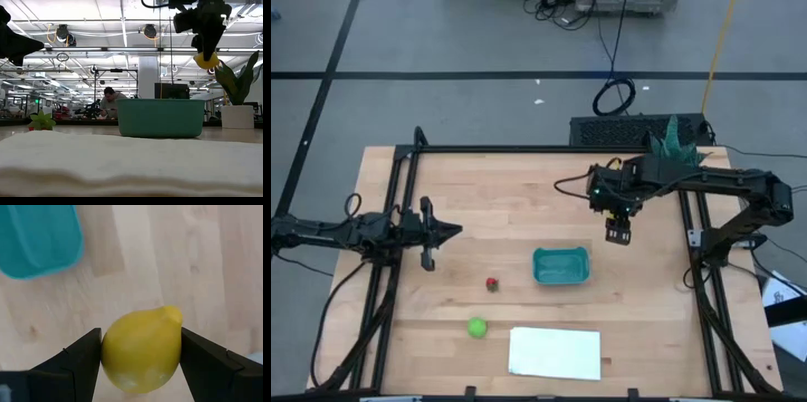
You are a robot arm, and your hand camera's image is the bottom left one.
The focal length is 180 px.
(1) Quick one: depth of the yellow lemon at pixel <140, 348> (centimetres)? Format: JSON
Solution: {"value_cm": 9.0}
(2) Could you work out the distance between the yellow lemon at pixel <140, 348> and the spot at pixel <190, 326> (centimetres)? Format: JSON
Solution: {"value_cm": 21.8}
(3) Give me the range from the camera to the spot at pixel <190, 326>. Answer in centimetres. Format: JSON
Solution: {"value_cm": 28.9}
(4) Is the spot at pixel <217, 347> nearer to the camera than the spot at pixel <119, 221>, or the other way round? Format: JSON
Solution: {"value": "spot at pixel <217, 347>"}
(5) Depth estimate for the spot at pixel <185, 386>, please. Answer in centimetres. Format: JSON
Solution: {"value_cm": 31.1}
(6) So how far is the spot at pixel <56, 235> from the spot at pixel <224, 251> (centimetres)? Format: JSON
Solution: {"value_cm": 24.4}
